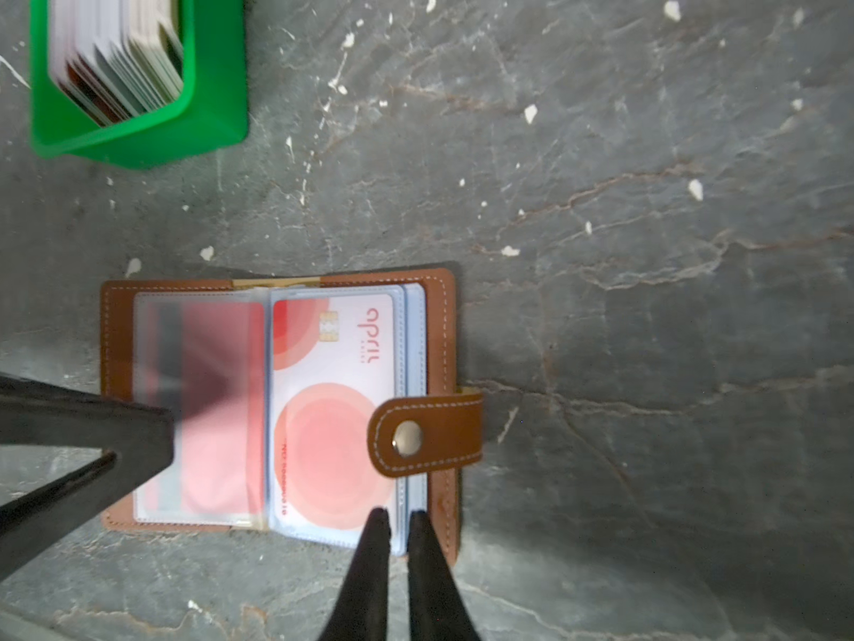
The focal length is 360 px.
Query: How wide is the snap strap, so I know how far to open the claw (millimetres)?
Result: about 22 mm
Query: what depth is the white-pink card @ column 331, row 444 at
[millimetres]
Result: about 143 mm
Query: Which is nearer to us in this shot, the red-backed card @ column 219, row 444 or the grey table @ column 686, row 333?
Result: the grey table
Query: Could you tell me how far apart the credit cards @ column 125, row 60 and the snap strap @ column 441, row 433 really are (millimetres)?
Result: about 168 mm
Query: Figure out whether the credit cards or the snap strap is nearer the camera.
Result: the snap strap
